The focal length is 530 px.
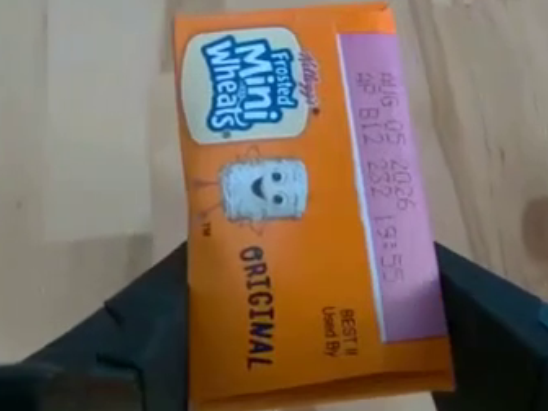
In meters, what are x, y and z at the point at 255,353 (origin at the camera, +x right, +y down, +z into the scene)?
(-0.003, 0.022, 0.081)

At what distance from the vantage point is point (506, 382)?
0.07m

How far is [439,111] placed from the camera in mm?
223

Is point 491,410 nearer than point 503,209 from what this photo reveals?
Yes

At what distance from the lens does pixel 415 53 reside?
9.06 inches

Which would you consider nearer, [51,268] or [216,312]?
[216,312]

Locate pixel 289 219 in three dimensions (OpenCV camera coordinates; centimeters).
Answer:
(0.2, 0.2, 8.6)

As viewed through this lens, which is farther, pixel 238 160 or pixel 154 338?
pixel 238 160

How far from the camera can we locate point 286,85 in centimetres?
9.2

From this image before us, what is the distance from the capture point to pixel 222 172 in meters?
0.09

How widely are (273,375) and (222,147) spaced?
0.04 meters

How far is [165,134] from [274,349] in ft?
0.52

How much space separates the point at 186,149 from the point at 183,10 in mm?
171

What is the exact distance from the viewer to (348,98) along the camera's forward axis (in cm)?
9.2

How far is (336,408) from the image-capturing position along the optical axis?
7.74 inches

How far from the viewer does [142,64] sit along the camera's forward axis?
0.23 m

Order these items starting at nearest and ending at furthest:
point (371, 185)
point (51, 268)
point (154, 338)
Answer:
point (154, 338) → point (371, 185) → point (51, 268)

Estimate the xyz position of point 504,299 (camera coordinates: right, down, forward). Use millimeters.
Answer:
(34, 14, 79)

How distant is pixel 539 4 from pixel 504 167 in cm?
8.2

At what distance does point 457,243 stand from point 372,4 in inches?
5.33

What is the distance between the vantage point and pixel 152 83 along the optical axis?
229 millimetres

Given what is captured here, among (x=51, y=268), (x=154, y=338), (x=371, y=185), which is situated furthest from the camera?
(x=51, y=268)
